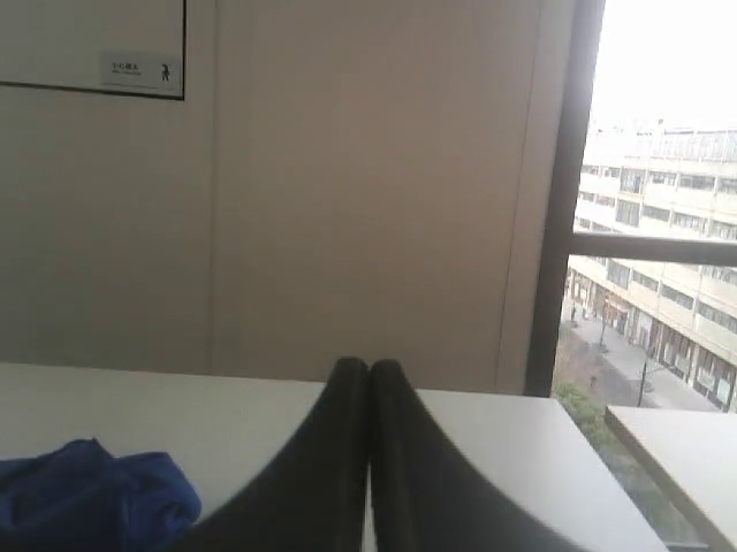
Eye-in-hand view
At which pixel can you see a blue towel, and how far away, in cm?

<92, 497>, 38.6 cm

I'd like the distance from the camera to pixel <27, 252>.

97.4 cm.

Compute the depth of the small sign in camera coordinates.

92.8 cm.

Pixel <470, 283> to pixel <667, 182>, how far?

44.3 cm.

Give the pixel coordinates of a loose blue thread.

No loose blue thread visible.

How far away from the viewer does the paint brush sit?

Paint brush not visible.

